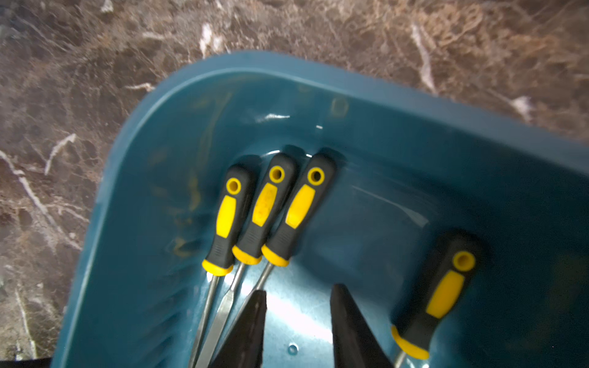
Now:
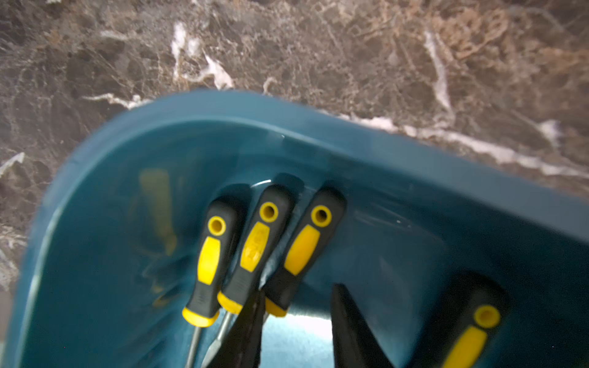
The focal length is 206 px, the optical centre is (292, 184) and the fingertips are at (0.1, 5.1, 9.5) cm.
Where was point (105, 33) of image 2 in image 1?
[146, 34]
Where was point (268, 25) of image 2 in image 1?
[280, 24]
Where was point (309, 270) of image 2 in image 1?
[307, 224]
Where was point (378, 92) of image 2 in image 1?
[372, 76]
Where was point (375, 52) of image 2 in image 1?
[369, 43]
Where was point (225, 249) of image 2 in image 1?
[239, 207]
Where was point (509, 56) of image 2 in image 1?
[484, 43]
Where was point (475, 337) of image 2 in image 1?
[454, 280]
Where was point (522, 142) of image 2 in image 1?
[498, 112]
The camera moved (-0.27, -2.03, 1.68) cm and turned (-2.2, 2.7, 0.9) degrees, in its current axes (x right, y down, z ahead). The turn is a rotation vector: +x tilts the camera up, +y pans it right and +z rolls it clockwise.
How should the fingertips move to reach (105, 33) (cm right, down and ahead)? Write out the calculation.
In image 1: (146, 34)
Lens distortion: small
With the camera's turn undone = (146, 34) rotated by (2.2, -2.7, -0.9) degrees = (124, 18)
Shift in x = 124 − 105 = 19 px
Pixels from centre = 124 − 292 = -168 px
Depth = (focal length × move right − pixels from centre × move ahead) / shift = (206 × (-0.27) − (-168) × 1.68) / 19 = (-55.62 − (-282.24)) / 19 = 226.62 / 19 = 11.9 cm
Right of the camera ≈ -10.8 cm
Down from the camera ≈ -8.2 cm
From the fingertips = (right, down, depth) − fingertips = (-10.8, -8.2, 11.9) − (0.1, 5.1, 9.5) = (-10.9, -13.3, 2.4) cm
Is that point where the fingertips would close? no
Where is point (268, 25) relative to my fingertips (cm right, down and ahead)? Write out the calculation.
In image 1: (280, 24)
Lens distortion: small, but non-square pixels can throw off triangulation
Estimated depth ≈ 10.3 cm
Right of the camera ≈ -1.2 cm
Down from the camera ≈ -7.4 cm
From the fingertips = (right, down, depth) − fingertips = (-1.2, -7.4, 10.3) − (0.1, 5.1, 9.5) = (-1.3, -12.5, 0.8) cm
Is that point where the fingertips would close? no
